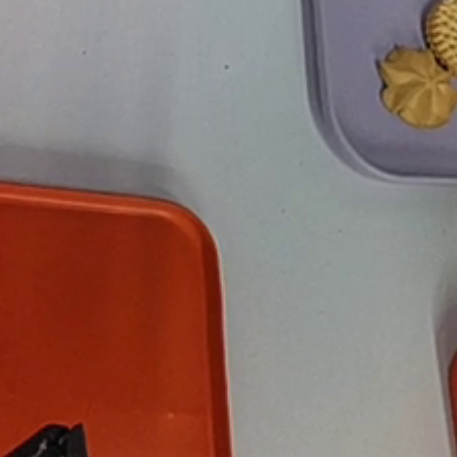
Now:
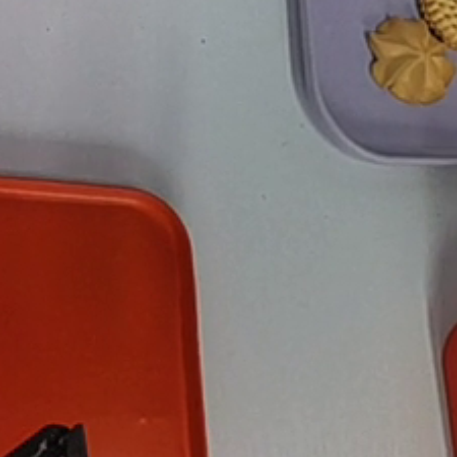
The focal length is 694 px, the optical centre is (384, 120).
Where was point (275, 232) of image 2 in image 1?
[293, 244]
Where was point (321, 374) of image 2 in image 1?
[336, 376]
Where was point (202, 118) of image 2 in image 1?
[226, 138]
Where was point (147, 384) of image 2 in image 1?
[175, 382]
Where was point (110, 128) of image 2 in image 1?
[142, 145]
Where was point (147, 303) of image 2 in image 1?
[176, 307]
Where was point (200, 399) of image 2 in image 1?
[225, 395]
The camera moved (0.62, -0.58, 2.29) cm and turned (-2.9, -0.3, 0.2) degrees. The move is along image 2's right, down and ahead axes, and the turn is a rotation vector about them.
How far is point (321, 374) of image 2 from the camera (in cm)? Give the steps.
In image 1: (336, 376)
Lens distortion: too large to triangulate
Estimated depth ≈ 25.4 cm
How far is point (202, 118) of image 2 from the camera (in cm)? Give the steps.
In image 1: (226, 138)
Lens distortion: too large to triangulate
Estimated depth ≈ 26.1 cm
